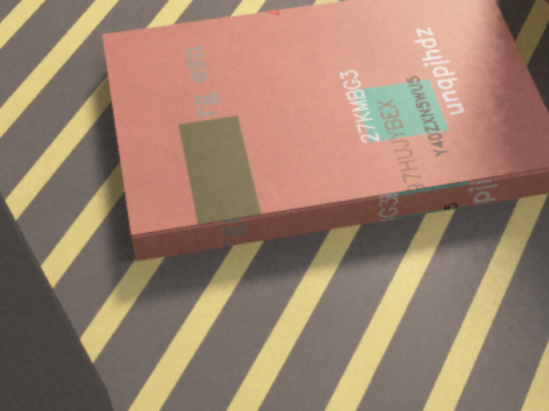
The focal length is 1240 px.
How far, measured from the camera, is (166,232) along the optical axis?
1.510 ft

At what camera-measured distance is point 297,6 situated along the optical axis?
0.57 meters

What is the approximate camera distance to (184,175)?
47.8 cm

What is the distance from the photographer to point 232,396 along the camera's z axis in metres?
0.43

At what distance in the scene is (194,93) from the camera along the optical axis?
0.51 m

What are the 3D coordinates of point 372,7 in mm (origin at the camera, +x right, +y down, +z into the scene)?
(43, -86, 542)

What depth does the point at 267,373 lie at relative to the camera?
1.416 ft

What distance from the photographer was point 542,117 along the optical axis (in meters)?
0.49

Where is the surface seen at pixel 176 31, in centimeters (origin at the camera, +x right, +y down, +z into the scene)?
(-4.2, -7.4, 53.5)

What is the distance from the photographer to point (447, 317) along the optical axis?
0.45 m

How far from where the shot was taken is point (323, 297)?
17.85 inches

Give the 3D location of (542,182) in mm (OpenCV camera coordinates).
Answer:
(104, -9, 478)
